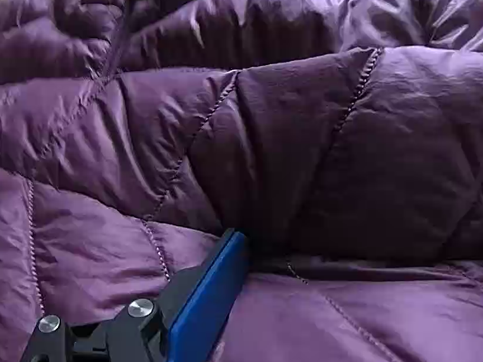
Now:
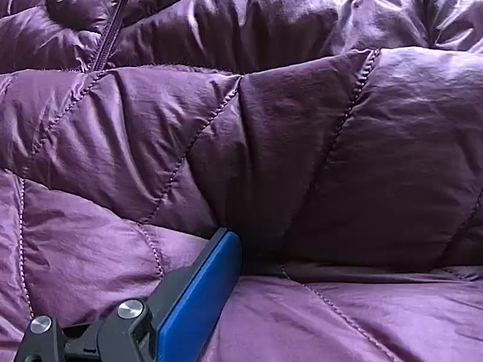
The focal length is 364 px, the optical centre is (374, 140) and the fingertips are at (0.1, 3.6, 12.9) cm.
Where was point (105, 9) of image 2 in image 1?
[112, 18]
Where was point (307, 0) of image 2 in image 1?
[305, 0]
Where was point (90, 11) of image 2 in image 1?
[97, 20]
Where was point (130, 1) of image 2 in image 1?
[135, 10]
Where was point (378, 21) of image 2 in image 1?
[375, 20]
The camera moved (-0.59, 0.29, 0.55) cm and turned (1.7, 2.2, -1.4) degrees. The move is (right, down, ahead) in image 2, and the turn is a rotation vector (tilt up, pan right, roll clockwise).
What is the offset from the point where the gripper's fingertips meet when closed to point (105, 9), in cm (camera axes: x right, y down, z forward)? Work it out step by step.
Match in image 1: (112, 18)
Lens distortion: noticeable, but triangulation still works here
Without the rotation = (112, 18) rotated by (-1.7, -2.2, 1.4) degrees = (96, 20)
Shift in y = 20 - 9 = 11 px
Pixels from centre = 20 - 140 = -120 px
Depth = (focal length * move down - pixels from centre * move ahead) / shift = (364 * 0.29 - (-120) * 0.55) / 11 = (105.56 - (-66)) / 11 = 171.56 / 11 = 15.6 cm
Right of the camera ~ -15.5 cm
Down from the camera ~ -7.5 cm
Offset = (right, down, depth) - fingertips = (-15.5, -7.5, 15.6) - (0.1, 3.6, 12.9) = (-15.6, -11.1, 2.7) cm
If I closed now, would that point be between the fingertips? no
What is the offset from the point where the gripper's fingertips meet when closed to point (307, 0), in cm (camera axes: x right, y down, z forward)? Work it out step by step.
Match in image 1: (305, 0)
Lens distortion: noticeable, but triangulation still works here
Without the rotation = (305, 0) rotated by (-1.7, -2.2, 1.4) degrees = (295, 9)
Shift in x = 295 - 307 = -12 px
Pixels from centre = 295 - 374 = -79 px
Depth = (focal length * move right - pixels from centre * move ahead) / shift = (364 * (-0.59) - (-79) * 0.55) / (-12) = (-214.76 - (-43.45)) / (-12) = -171.31 / (-12) = 14.3 cm
Right of the camera ~ -2.8 cm
Down from the camera ~ -5.9 cm
Offset = (right, down, depth) - fingertips = (-2.8, -5.9, 14.3) - (0.1, 3.6, 12.9) = (-2.9, -9.5, 1.4) cm
If I closed now, would that point be between the fingertips? no
